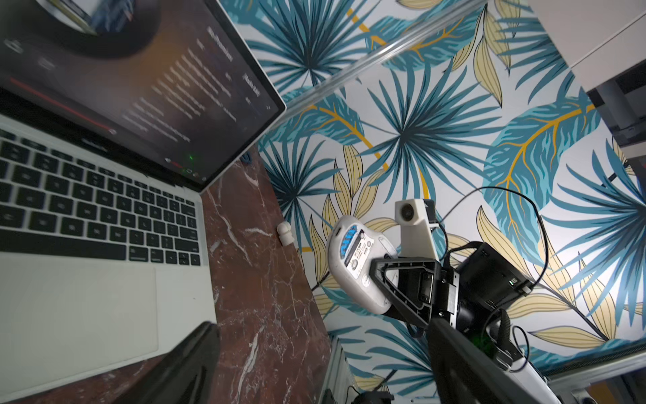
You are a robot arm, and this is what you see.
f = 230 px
Q1. Distance between pixel 162,158 and pixel 387,248 please
(Unit: metres) A rough figure will do.
A1. Approx. 0.32 metres

Q2. quick q: pixel 387,248 farther from cam than pixel 458,121? (yes/no)
A2. No

Q3. How far would I have to move to get from pixel 101,13 to pixel 240,263 in a straight line? (Unit: metres) A rough figure will do.
A3. Approx. 0.36 metres

Q4. Work out how far pixel 162,158 is from the camera's viewpoint. (Unit: metres) A rough figure will do.
A4. Approx. 0.31 metres

Q5. Along the viewing direction, how far away is pixel 582,158? (Unit: metres) A rough figure will do.
A5. Approx. 0.63 metres

Q6. Pixel 335,300 closer than 0.5 metres to the lens? (yes/no)
A6. No

Q7. Range to pixel 101,13? (Unit: metres) A rough figure will do.
A7. Approx. 0.20 metres

Q8. What is the distance between the camera and pixel 240,263? (Unit: metres) A rough figure will do.
A8. Approx. 0.44 metres

